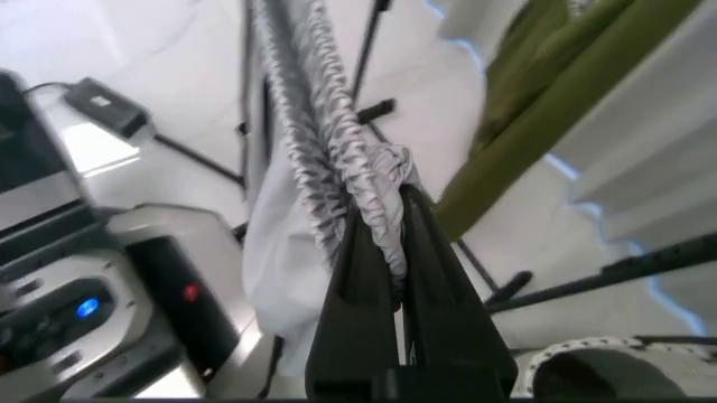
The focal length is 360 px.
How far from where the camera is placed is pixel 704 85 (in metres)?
0.875

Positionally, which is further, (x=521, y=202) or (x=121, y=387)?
(x=521, y=202)

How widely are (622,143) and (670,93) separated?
0.615 ft

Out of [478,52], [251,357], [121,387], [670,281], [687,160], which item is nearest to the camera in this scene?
[121,387]

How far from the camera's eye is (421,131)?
1.252m

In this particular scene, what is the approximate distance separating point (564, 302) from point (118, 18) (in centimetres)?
170.3

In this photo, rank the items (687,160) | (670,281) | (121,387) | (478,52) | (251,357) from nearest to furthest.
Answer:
(121,387) → (251,357) → (687,160) → (670,281) → (478,52)

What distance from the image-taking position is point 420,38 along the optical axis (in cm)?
144.6

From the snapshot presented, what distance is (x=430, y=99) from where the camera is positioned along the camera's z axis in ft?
4.347

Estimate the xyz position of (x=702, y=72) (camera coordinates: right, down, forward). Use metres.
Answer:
(0.845, -0.316, 0.869)

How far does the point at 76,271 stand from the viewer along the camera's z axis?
17.05 inches

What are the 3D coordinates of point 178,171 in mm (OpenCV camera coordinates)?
(-495, -84, 1010)

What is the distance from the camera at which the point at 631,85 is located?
3.267 feet

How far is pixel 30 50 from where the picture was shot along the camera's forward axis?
1045 mm

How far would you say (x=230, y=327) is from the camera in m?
0.665

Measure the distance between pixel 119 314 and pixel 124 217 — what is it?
329 mm

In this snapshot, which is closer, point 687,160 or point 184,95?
point 687,160

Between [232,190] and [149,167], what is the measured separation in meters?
0.229

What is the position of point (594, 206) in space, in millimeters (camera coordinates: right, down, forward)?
(816, 16, 1225)

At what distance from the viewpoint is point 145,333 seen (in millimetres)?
442

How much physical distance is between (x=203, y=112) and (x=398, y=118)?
2.089 feet

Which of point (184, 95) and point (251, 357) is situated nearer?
point (251, 357)

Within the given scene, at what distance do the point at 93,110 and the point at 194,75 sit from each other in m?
0.318
